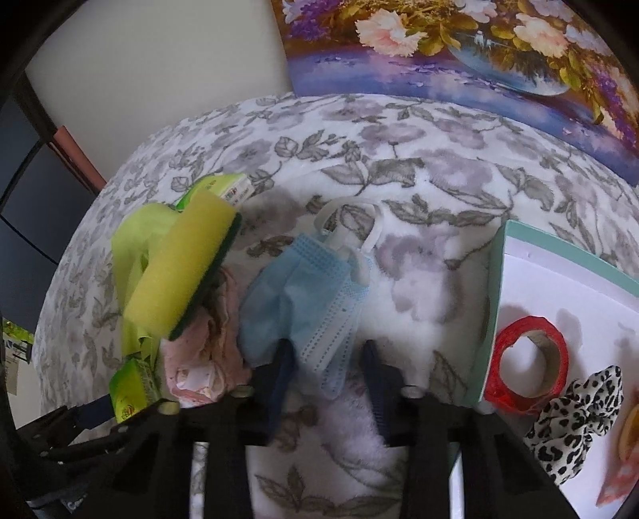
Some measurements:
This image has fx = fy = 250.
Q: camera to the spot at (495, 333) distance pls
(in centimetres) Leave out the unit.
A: 8.8
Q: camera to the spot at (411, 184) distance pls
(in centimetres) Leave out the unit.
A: 17.0
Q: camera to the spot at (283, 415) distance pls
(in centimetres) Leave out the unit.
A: 12.1
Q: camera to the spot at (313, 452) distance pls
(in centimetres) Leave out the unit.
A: 10.9
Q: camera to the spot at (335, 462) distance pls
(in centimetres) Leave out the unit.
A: 10.4
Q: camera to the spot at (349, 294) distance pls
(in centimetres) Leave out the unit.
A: 13.1
